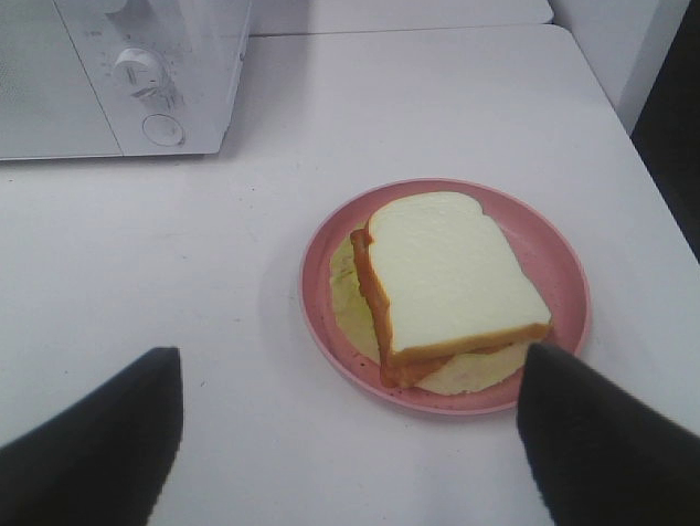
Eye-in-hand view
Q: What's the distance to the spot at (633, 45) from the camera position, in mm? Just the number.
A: 530
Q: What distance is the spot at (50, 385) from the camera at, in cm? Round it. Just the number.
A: 40
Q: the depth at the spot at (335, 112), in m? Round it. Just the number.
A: 0.58
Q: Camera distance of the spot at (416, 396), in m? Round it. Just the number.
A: 0.37
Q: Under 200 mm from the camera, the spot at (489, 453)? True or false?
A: False.
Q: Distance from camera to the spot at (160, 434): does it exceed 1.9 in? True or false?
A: True.
